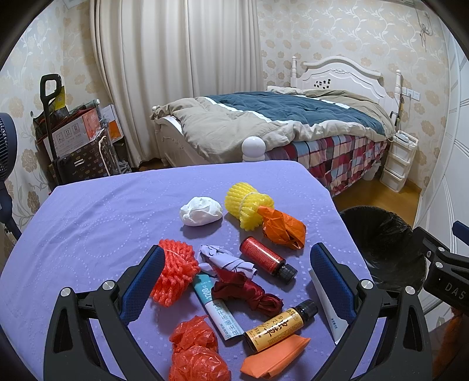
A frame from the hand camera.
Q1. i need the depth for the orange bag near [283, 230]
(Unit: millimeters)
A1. 196 mm, roughly.

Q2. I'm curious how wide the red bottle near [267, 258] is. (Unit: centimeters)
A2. Around 2.3 cm, I'd say.

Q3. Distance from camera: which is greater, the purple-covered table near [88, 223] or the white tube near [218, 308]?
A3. The more distant is the purple-covered table.

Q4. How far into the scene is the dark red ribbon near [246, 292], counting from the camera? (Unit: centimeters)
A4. 15.2 cm, roughly.

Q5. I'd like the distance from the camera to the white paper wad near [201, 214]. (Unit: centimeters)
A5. The camera is 23.5 cm from the white paper wad near [201, 214].

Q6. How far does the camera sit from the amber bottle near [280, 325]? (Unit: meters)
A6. Roughly 0.122 m.

